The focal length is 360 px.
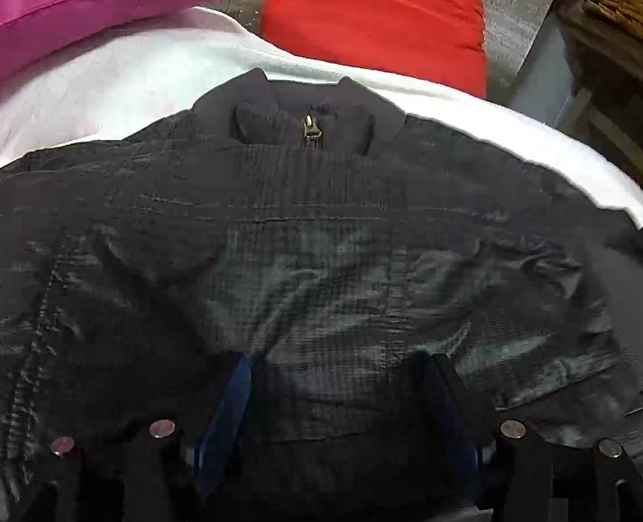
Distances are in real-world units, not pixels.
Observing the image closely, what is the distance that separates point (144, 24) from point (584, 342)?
1.312 ft

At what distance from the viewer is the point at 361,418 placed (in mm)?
99

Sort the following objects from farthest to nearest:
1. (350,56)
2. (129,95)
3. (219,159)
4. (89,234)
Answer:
(350,56)
(129,95)
(219,159)
(89,234)

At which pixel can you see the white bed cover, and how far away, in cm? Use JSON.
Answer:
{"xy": [115, 76], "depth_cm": 23.3}

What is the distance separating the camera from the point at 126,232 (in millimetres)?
124

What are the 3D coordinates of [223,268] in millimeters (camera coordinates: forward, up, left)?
(122, -3, 35)

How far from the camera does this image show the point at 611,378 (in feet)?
0.364

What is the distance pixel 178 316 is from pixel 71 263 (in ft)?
0.182

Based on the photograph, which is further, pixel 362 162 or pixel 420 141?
pixel 420 141

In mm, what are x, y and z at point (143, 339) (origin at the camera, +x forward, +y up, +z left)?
(105, -26, 60)

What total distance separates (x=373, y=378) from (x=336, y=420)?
1.8 centimetres

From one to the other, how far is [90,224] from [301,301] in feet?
0.311

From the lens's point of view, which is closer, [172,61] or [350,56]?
[172,61]

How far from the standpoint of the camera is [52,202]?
0.127 m

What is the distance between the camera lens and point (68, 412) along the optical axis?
0.276ft

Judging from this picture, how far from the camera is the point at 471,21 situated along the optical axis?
18.50 inches

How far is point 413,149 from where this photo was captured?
232mm

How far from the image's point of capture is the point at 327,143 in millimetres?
216
